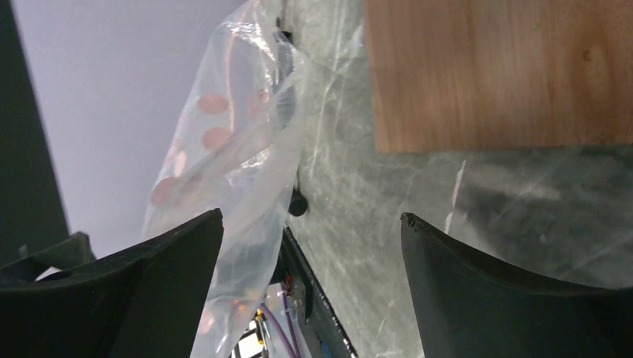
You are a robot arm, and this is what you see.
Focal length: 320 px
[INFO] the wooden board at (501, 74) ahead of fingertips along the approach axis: 14 millimetres.
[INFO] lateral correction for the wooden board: Right.
